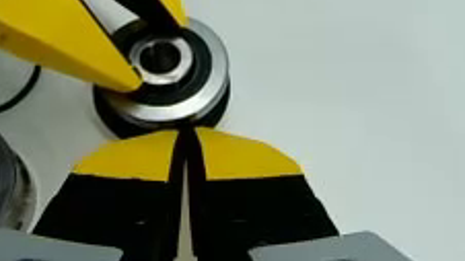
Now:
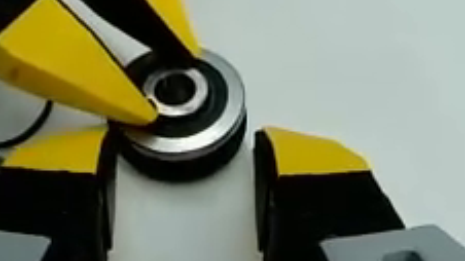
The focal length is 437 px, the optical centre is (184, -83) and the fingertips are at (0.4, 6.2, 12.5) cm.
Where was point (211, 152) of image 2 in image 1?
[194, 121]
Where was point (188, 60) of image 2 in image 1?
[174, 29]
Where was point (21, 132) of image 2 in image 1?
[10, 98]
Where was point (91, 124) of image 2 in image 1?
[79, 91]
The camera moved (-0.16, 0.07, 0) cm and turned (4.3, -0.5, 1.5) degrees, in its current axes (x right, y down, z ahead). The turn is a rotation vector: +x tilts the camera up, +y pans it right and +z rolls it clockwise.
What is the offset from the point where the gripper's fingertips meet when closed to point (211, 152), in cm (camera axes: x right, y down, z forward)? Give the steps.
Match in image 1: (194, 121)
Lens distortion: too large to triangulate
Estimated depth: about 11.3 cm
Right of the camera: about 0.8 cm
Down from the camera: about 6.8 cm
From the fingertips = (right, down, depth) - fingertips = (0.8, 6.8, 11.3) - (0.4, 6.2, 12.5) = (0.4, 0.6, -1.2) cm
Between the fingers? yes
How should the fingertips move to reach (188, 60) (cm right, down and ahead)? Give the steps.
Match in image 1: (174, 29)
Lens distortion: small
Corrected for the turn = (174, 29) rotated by (-4.3, 0.5, -1.5) degrees = (181, 65)
Shift in x = 181 - 188 = -7 px, too small to triangulate
Estimated depth: about 13.4 cm
Right of the camera: about 0.1 cm
Down from the camera: about 4.6 cm
From the fingertips = (right, down, depth) - fingertips = (0.1, 4.6, 13.4) - (0.4, 6.2, 12.5) = (-0.3, -1.6, 0.9) cm
Between the fingers? maybe
